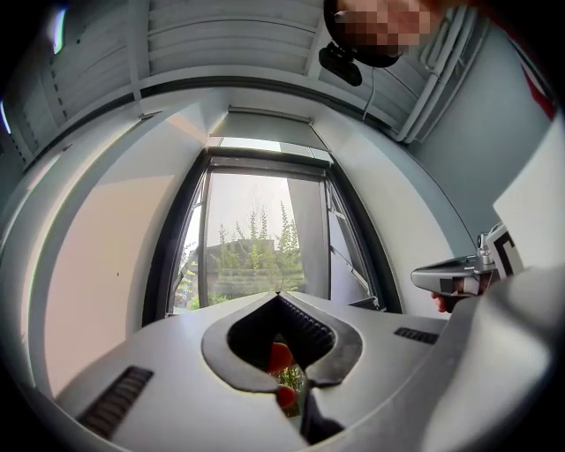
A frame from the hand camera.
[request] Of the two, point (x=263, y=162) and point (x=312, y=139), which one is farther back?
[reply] point (x=312, y=139)
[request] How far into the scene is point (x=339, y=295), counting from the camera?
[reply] roughly 65.6cm
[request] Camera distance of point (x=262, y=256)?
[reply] roughly 67.5cm
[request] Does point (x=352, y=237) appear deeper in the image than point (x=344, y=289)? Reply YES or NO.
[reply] NO
